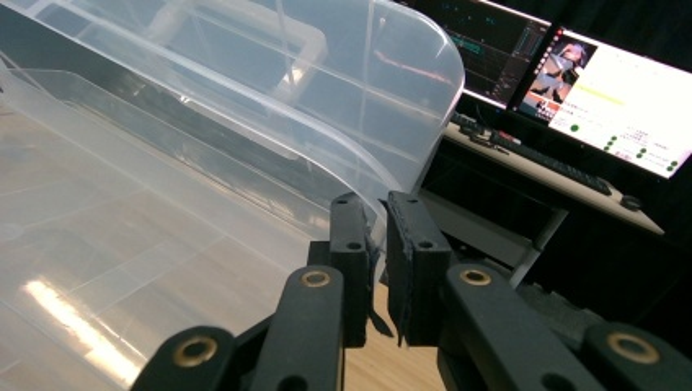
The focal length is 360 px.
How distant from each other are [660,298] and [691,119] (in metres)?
0.720

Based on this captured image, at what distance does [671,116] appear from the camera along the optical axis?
49.46 inches

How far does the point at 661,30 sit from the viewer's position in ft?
4.640

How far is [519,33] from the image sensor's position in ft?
4.487

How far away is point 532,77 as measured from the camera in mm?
1392

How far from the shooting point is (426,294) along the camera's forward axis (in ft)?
0.261

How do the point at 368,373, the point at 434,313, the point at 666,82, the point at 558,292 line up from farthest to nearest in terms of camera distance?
1. the point at 558,292
2. the point at 666,82
3. the point at 368,373
4. the point at 434,313

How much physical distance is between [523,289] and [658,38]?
1299mm

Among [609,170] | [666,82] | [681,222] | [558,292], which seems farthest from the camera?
[558,292]

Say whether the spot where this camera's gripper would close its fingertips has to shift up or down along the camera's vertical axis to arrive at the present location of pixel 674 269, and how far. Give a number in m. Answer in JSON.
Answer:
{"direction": "down", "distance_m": 0.188}

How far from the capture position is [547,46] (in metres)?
1.344

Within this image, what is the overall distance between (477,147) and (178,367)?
3.685ft

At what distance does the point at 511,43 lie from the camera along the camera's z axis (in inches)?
54.63

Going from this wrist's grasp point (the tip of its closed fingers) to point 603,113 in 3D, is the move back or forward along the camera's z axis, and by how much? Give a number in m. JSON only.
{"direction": "forward", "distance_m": 1.220}

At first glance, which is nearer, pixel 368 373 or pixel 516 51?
pixel 368 373

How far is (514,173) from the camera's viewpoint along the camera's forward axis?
3.312ft

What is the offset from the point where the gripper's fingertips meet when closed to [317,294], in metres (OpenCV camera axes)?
(-0.014, 0.012, -0.046)

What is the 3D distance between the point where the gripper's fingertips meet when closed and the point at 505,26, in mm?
1559

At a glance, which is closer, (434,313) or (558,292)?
(434,313)

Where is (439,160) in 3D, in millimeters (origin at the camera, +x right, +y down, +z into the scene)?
(497, -185, 1868)

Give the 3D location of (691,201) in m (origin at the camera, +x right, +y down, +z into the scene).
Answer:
(1.634, 0.027, 1.669)

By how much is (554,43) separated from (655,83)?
368 millimetres

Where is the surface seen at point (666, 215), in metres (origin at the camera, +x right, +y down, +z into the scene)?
(1.568, 0.099, 1.720)

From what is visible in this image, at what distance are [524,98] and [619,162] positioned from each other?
0.430 metres

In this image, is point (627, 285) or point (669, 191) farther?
point (627, 285)

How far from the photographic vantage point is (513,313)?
61 millimetres

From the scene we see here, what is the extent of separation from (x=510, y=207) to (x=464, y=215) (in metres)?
0.396
